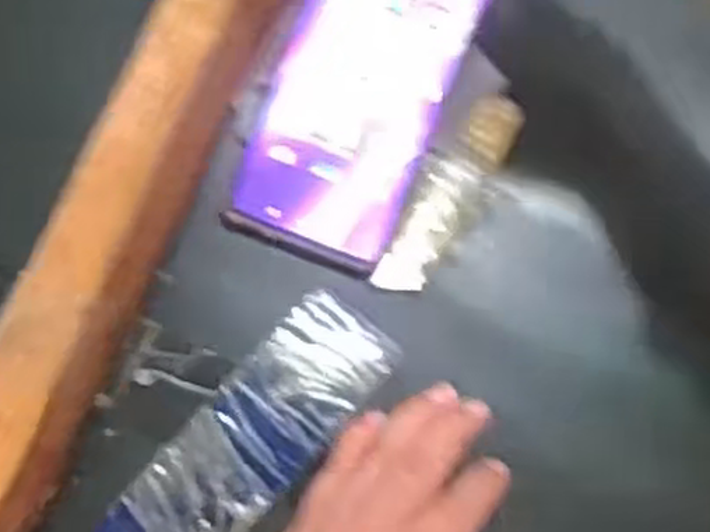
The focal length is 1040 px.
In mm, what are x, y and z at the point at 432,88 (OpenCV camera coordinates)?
(35, -79, 463)

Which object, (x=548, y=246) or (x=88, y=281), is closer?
(x=88, y=281)

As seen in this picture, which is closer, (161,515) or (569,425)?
(161,515)

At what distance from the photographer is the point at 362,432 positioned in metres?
0.44

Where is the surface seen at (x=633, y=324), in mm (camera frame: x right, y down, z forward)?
(128, 27, 472)

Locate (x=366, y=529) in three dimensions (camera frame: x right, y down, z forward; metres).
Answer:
(0.005, 0.104, 0.408)

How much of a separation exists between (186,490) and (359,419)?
7.8cm

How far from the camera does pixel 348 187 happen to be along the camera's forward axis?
459 millimetres

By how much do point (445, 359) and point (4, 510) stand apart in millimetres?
195

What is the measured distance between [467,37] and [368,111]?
0.06 meters

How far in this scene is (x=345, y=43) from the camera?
46.3 centimetres

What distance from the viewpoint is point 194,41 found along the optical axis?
1.439 feet

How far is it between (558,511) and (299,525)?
0.12m

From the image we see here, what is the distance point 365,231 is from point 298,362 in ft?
0.21

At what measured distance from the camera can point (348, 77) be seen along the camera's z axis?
18.18 inches

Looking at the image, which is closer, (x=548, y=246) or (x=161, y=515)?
(x=161, y=515)

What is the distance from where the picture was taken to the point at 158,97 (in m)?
0.43

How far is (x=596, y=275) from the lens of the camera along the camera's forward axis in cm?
47.3

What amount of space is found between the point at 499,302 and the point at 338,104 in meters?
0.12

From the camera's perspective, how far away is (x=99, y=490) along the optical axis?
0.45m

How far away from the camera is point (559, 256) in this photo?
473mm
